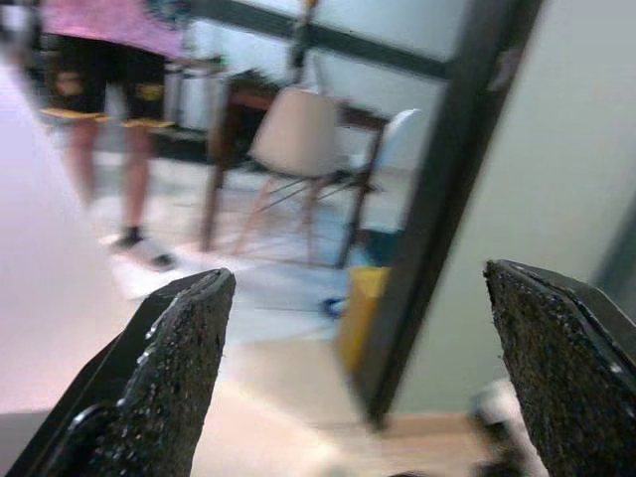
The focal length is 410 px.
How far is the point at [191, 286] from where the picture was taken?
8.6 centimeters.
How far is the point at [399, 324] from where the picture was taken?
102.4 centimeters.
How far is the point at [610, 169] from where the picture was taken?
81.4 centimeters.
